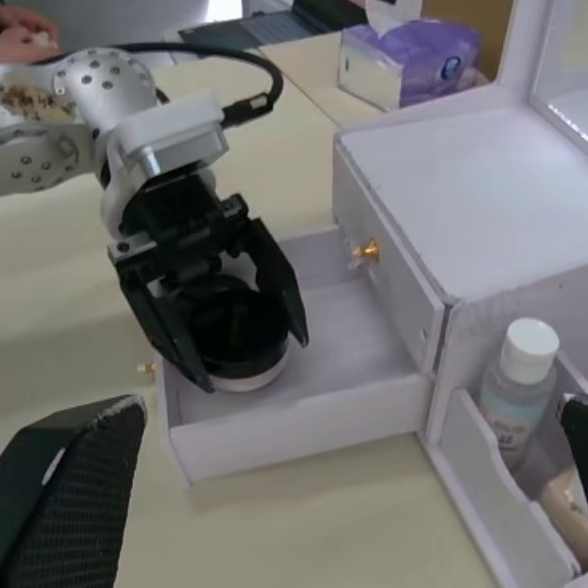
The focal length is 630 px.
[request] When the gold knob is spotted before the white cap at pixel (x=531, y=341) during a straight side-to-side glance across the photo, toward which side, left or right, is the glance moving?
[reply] Right
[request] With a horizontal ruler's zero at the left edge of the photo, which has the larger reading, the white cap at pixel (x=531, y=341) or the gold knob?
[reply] The white cap
